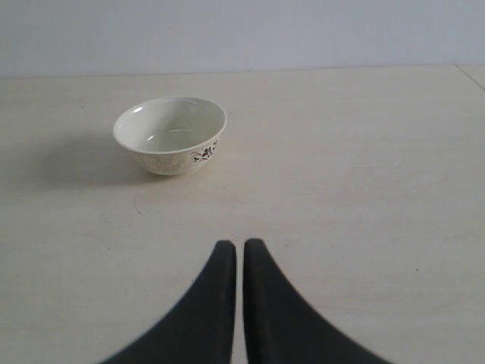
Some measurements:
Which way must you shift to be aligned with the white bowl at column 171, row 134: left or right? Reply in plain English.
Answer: Measured against the claw, the white bowl at column 171, row 134 lies left.
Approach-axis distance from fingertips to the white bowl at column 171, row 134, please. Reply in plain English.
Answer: Projected onto the approach axis, the distance from the fingertips to the white bowl at column 171, row 134 comes to 14.0 in.
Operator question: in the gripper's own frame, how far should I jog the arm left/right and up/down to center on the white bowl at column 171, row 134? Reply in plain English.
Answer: In the tool frame, pointing the fingers straight at the white bowl at column 171, row 134 calls for a shift of 3.3 in to the left and 2.2 in down.
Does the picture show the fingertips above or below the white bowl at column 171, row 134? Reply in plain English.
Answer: In the picture, the fingertips are below the white bowl at column 171, row 134.
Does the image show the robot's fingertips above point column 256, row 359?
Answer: Yes.
